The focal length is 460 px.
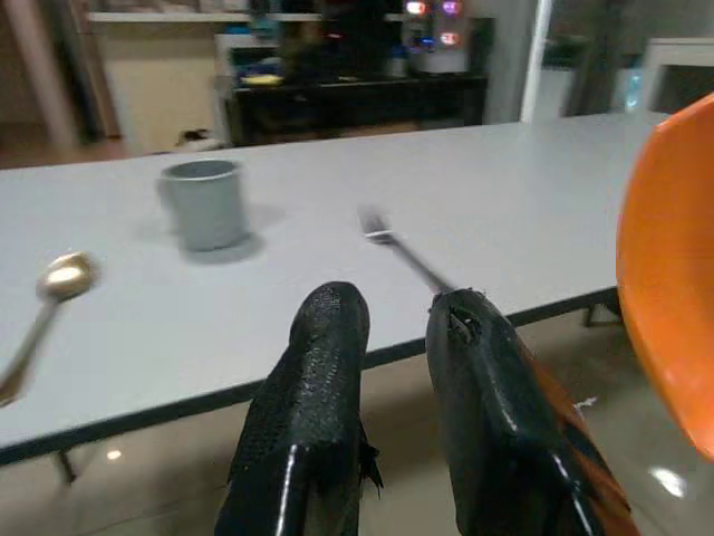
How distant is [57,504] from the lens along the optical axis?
92.1cm

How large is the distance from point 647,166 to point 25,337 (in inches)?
16.26

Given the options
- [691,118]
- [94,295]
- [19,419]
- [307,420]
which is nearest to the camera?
[307,420]

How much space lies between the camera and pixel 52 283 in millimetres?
394

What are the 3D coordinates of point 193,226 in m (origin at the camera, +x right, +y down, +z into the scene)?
(-0.166, -0.045, 0.455)

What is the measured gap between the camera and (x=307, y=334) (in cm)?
7.5

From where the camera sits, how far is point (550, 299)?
15.09 inches

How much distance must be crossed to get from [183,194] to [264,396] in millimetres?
413

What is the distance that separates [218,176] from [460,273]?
0.252 meters

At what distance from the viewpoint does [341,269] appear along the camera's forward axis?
43.8 cm

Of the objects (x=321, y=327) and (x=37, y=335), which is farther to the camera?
(x=37, y=335)

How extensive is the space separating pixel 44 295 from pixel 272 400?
425mm

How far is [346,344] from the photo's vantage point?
7.3 cm

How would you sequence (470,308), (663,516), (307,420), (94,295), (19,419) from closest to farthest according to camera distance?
(307,420) < (470,308) < (19,419) < (94,295) < (663,516)

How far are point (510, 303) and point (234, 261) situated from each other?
0.862 feet

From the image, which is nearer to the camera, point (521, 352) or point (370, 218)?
point (521, 352)

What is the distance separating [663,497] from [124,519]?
1.084 meters

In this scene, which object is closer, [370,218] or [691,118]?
[691,118]

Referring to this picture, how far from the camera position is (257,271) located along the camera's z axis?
17.14 inches

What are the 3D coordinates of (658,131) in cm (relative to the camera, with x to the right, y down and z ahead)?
(11.9, -5.6, 17.9)

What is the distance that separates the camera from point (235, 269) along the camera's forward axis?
1.442ft

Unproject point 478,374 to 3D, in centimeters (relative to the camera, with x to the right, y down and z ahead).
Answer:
(1.7, 1.5, 6.7)

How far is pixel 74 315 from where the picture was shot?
0.369 metres
